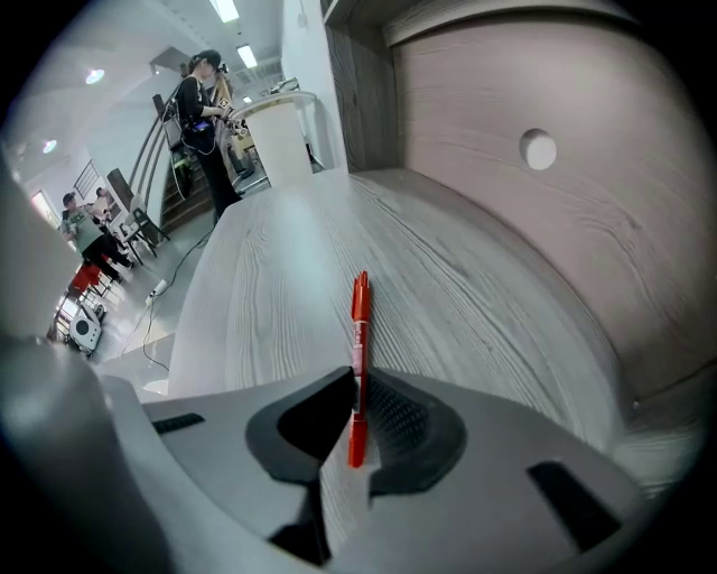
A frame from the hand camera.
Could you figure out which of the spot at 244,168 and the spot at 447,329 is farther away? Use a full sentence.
Between the spot at 447,329 and the spot at 244,168, the one that lies farther from the camera is the spot at 244,168.

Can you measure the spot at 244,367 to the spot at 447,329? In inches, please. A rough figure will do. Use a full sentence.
The actual distance between the spot at 244,367 and the spot at 447,329 is close to 7 inches.

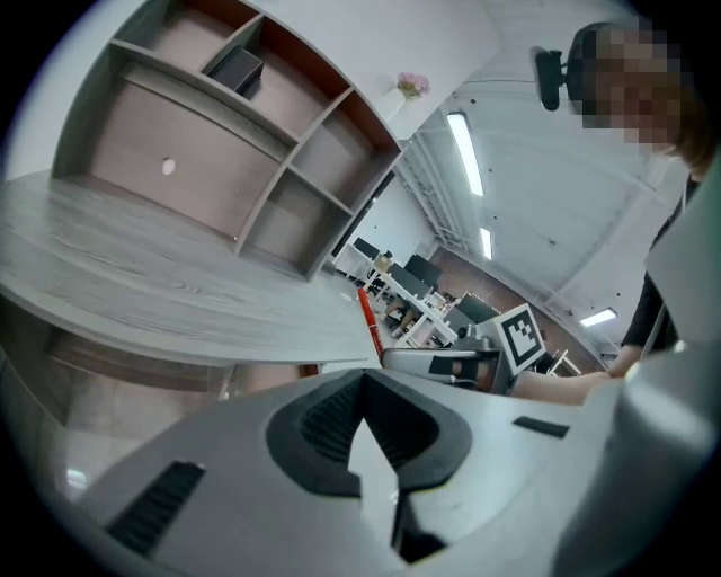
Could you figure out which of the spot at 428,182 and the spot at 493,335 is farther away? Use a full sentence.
Between the spot at 493,335 and the spot at 428,182, the one that lies farther from the camera is the spot at 428,182.

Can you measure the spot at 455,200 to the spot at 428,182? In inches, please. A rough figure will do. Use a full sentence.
The actual distance between the spot at 455,200 and the spot at 428,182 is close to 30 inches.

